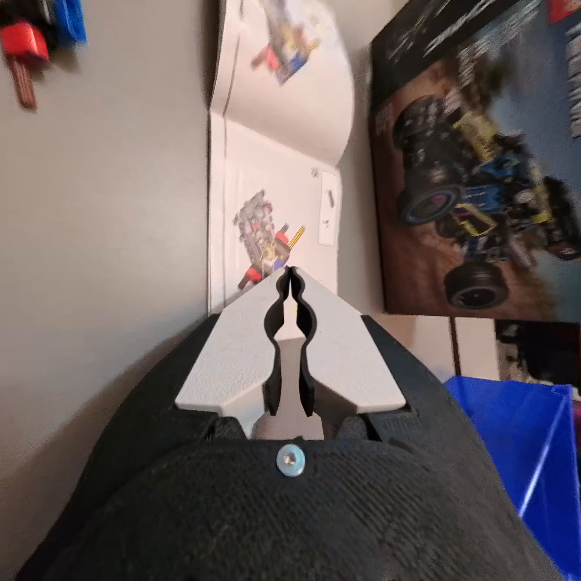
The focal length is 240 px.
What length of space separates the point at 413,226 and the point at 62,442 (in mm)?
252

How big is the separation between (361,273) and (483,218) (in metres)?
0.092

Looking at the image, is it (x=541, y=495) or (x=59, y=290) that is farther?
(x=541, y=495)

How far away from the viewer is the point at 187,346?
0.080 meters

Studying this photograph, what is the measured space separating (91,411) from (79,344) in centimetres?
3.0

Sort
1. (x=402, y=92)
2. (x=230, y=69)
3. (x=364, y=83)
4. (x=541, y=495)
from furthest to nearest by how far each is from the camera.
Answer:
1. (x=541, y=495)
2. (x=364, y=83)
3. (x=402, y=92)
4. (x=230, y=69)

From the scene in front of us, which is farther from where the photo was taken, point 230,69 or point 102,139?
point 230,69

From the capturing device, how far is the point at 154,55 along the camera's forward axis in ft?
0.410

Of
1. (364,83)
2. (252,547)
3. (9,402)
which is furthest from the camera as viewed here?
(364,83)

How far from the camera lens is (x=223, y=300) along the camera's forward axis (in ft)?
0.469

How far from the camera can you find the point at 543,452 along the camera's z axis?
0.166 meters

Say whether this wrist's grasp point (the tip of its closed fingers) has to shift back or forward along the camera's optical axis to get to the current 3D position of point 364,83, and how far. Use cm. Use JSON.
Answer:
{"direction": "forward", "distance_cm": 7.5}

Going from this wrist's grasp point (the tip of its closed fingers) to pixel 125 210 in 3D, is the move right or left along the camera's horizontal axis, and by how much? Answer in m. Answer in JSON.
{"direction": "left", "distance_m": 0.079}

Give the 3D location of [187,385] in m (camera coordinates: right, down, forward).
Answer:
(-0.029, 0.026, 0.068)

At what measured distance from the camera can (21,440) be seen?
94 mm

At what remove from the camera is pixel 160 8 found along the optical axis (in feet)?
0.417

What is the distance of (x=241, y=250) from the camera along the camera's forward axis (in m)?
0.150

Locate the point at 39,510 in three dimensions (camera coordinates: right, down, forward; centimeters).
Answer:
(-9.9, 8.7, 9.6)

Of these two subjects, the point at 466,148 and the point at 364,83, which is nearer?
the point at 466,148

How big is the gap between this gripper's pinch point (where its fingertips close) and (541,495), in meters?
0.392

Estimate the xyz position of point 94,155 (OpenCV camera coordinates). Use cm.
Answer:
(-8.8, -6.1, 11.0)

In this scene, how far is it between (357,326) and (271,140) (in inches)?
5.52

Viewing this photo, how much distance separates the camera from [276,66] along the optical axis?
0.477 feet

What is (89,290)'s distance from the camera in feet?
0.353

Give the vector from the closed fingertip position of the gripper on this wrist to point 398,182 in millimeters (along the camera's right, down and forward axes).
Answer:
(93, -80, 59)

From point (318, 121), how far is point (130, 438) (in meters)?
0.206

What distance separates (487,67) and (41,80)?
0.243 metres
